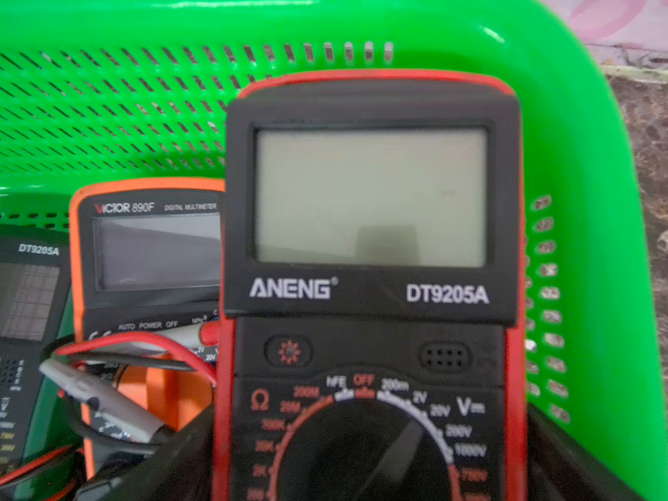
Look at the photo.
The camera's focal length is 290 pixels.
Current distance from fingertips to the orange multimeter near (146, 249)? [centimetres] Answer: around 11.9 cm
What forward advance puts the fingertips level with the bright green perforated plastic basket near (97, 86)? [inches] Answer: around 2.7 in
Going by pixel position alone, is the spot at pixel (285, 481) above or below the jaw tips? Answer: below
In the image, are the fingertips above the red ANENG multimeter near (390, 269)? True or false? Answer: false
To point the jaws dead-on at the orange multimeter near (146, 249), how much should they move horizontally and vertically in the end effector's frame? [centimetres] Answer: 10.2 cm left, 3.1 cm up
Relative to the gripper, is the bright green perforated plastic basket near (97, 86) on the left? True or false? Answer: true
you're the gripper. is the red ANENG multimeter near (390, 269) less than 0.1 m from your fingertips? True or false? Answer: true
